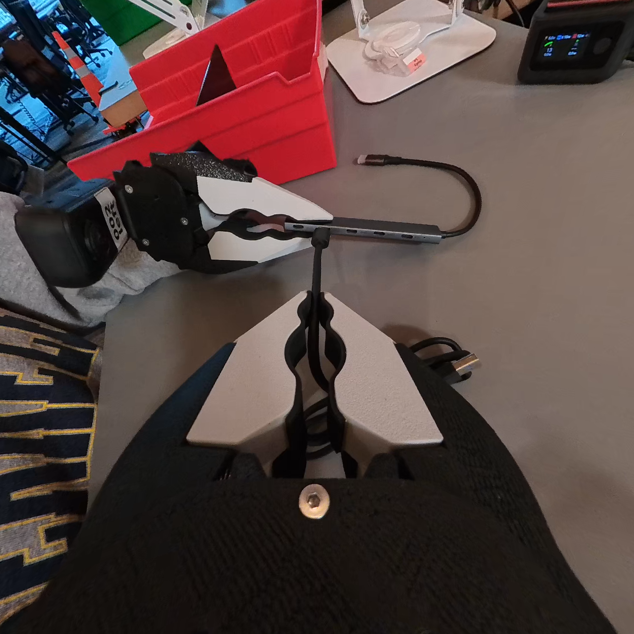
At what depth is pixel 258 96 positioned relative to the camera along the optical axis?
230mm

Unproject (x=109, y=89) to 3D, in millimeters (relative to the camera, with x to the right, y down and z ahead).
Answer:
(-448, -489, 573)

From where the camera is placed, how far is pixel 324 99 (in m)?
0.238

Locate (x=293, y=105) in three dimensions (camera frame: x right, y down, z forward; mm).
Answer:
(-21, -189, 237)

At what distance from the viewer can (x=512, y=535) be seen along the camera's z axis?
0.160ft

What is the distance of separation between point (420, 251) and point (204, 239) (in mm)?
179

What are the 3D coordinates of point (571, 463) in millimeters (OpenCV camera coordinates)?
(132, 76, 138)

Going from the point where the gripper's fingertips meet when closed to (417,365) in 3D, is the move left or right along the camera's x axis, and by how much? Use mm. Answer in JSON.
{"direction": "right", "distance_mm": 33}

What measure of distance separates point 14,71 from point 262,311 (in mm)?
4889

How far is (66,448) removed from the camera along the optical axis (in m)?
0.230

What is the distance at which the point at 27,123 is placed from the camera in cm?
353.1

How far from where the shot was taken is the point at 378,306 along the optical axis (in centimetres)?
21.2

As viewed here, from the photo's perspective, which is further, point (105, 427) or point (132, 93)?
point (132, 93)

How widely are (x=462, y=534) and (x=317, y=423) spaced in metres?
0.148

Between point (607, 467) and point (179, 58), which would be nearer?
point (607, 467)

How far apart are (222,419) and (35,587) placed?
25.3cm

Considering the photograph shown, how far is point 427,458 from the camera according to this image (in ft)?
0.199

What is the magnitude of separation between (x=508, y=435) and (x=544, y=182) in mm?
199

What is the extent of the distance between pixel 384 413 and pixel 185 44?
0.505 m

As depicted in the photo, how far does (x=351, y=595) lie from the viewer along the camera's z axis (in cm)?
4.0

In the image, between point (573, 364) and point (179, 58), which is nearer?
point (573, 364)

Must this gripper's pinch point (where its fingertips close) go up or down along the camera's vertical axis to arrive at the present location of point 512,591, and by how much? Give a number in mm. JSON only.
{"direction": "down", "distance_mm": 55}

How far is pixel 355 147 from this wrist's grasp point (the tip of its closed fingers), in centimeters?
24.3

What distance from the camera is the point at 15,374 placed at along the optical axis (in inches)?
8.93

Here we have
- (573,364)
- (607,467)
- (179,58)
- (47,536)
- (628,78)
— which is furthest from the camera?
(179,58)

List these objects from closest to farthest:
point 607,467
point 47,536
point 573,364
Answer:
point 607,467
point 573,364
point 47,536

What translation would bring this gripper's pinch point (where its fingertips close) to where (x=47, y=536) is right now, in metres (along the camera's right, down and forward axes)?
(-0.196, 0.173, 0.040)
